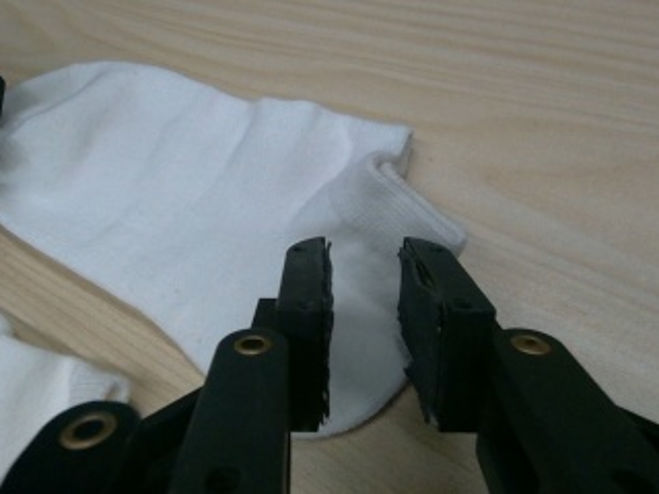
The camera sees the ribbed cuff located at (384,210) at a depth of 0.109 metres.
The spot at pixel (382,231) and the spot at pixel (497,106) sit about 0.067 metres from each other.
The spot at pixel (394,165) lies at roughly 0.121 metres from the camera.
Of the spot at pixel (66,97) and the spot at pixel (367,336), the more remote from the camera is the spot at pixel (66,97).
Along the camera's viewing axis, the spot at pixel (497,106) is 0.142 metres out.
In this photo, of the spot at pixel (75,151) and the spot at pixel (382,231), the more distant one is the spot at pixel (75,151).
